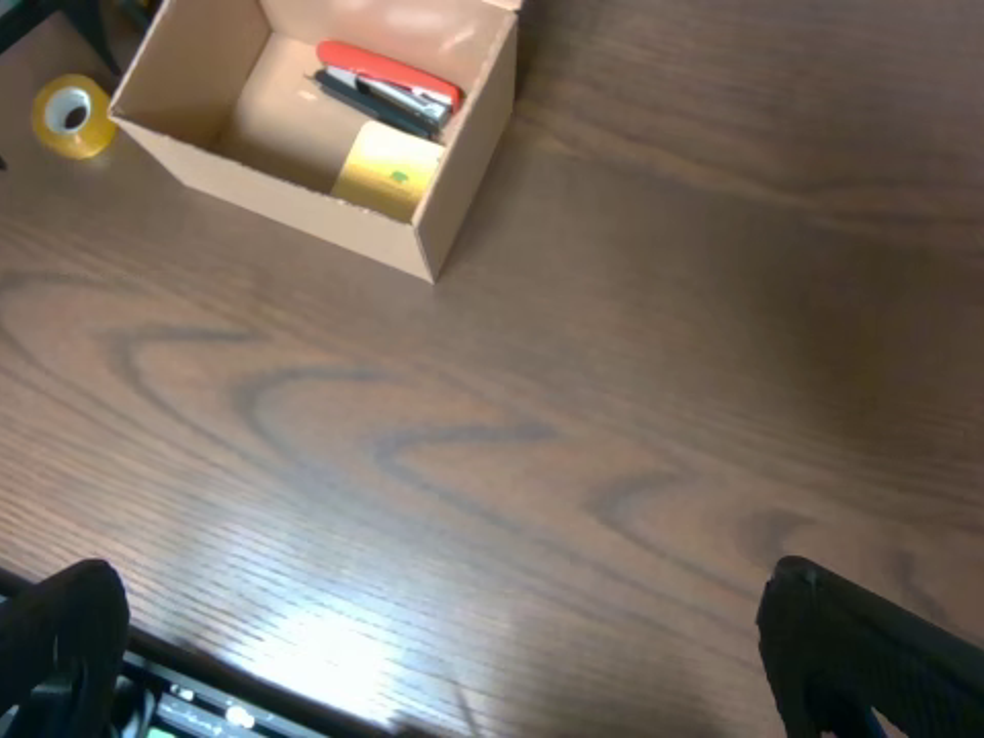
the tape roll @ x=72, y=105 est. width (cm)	6
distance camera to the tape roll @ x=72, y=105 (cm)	47
